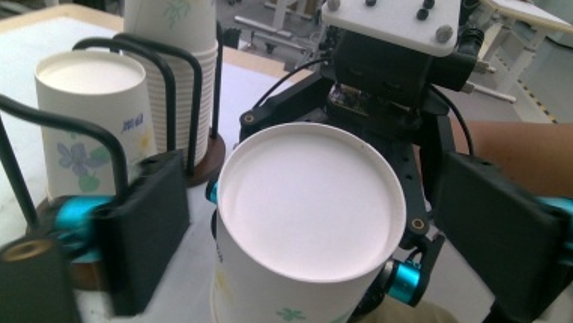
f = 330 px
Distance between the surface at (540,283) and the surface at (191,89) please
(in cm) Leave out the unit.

23.3

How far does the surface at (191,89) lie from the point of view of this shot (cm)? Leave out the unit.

24.6

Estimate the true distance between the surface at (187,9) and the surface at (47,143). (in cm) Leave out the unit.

12.1

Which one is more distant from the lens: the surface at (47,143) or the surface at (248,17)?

surface at (248,17)

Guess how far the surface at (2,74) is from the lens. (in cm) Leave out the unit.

37.7

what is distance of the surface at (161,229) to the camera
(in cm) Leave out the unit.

8.0

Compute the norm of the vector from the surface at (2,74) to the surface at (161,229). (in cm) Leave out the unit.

44.1

